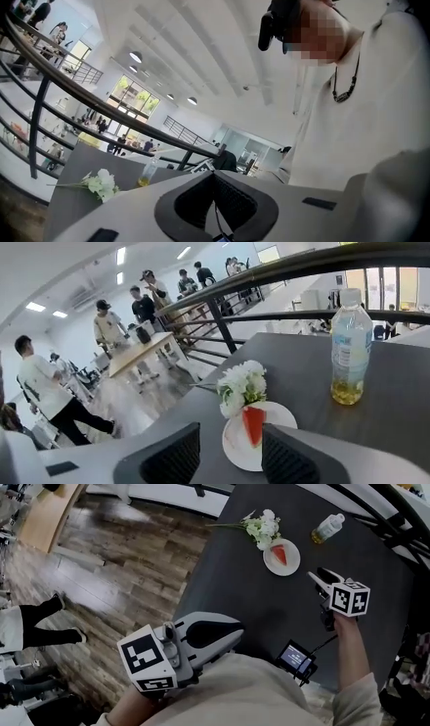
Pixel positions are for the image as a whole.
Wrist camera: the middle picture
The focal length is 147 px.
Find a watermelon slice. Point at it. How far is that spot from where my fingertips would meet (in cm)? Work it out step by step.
Where the fingertips would meet: at (221, 423), depth ≈ 10.7 cm
Watermelon slice: at (254, 424), depth ≈ 26.6 cm
Forward = object depth - fingertip depth = 26.6 - 10.7 = 15.9 cm
Right of the fingertips ≈ 5.3 cm
Down from the fingertips ≈ 8.2 cm
Straight-line distance = sqrt(forward^2 + right^2 + down^2) = sqrt(15.9^2 + 5.3^2 + 8.2^2) = 18.7 cm
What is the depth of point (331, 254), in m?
0.348
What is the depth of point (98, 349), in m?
5.061
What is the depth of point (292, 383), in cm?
34.8
